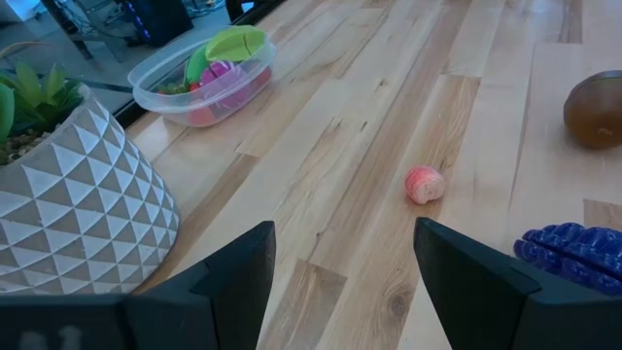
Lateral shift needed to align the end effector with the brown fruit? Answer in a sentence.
To line the gripper up with the brown fruit, it needs to move 19.0 cm right.

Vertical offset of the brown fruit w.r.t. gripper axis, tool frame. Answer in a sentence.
Aligning the fingers with the brown fruit, as seen in the wrist camera, takes a vertical move of 2.8 cm up.

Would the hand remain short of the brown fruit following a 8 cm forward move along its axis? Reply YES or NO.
YES

